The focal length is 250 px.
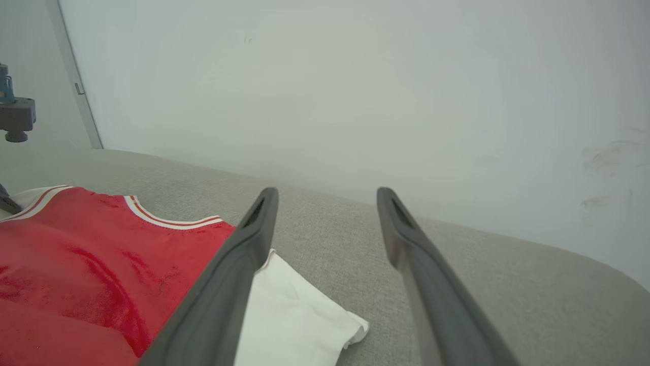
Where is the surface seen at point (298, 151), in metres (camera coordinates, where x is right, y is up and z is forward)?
(-0.064, 0.075, 0.621)

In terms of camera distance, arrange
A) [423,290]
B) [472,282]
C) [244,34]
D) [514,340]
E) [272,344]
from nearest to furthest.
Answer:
[423,290]
[272,344]
[514,340]
[472,282]
[244,34]

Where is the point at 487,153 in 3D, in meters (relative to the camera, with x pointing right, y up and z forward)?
(0.327, 0.055, 0.487)

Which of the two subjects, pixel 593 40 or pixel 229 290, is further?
pixel 593 40

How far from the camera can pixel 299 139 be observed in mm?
607

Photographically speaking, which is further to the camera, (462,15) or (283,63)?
(283,63)

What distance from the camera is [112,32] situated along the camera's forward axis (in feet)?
2.180

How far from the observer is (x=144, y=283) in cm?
21.9

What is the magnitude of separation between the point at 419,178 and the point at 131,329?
0.530m

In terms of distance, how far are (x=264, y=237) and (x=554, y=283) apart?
37.5cm

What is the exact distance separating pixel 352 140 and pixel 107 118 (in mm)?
853

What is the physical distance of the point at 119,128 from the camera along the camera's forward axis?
2.665 ft

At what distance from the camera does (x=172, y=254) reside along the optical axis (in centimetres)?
26.0

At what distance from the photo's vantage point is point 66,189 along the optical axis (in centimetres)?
31.6

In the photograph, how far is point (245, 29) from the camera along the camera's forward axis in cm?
54.7

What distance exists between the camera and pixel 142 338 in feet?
0.577

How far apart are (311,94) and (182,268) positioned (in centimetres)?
43.5

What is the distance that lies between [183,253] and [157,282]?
0.134ft

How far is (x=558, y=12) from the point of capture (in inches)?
14.61

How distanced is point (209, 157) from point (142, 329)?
23.99 inches

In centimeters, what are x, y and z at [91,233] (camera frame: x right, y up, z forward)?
(-25.8, -5.8, 26.3)

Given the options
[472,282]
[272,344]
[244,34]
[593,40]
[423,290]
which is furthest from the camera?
[244,34]
